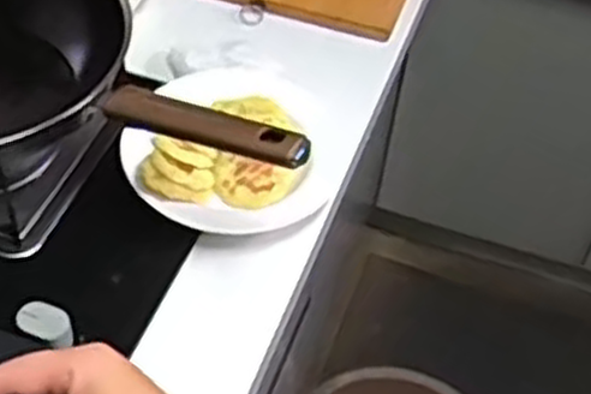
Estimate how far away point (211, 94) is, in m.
0.873
